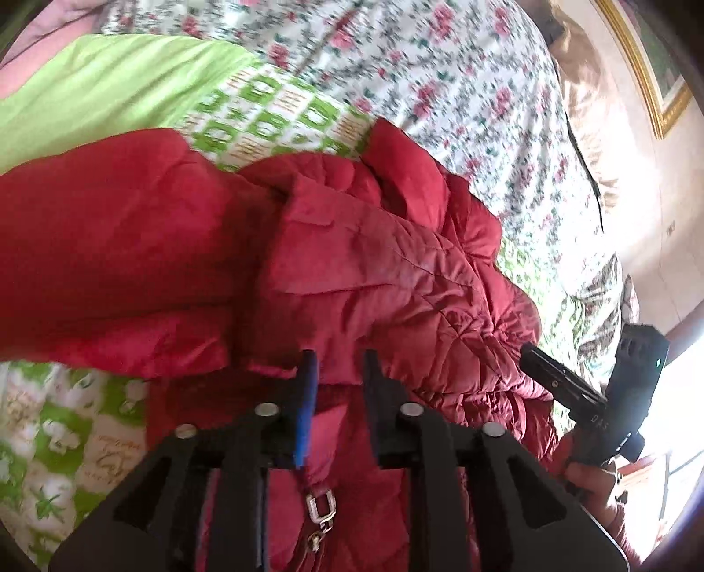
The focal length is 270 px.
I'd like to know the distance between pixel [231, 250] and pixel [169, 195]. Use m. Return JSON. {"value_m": 0.053}
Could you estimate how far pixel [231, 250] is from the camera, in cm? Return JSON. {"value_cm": 15.0}
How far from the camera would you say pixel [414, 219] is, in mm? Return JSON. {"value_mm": 297}
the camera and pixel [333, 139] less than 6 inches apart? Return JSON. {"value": false}
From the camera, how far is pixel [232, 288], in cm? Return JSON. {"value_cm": 14.4}
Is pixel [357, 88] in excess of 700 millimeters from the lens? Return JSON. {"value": false}
